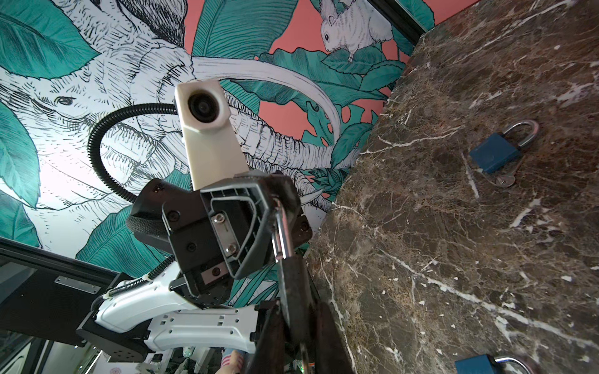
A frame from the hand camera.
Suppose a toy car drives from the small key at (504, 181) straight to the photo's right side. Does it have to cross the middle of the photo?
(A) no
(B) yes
A
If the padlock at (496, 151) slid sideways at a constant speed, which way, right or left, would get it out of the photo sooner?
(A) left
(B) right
B
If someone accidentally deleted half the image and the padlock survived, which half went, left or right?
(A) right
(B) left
B
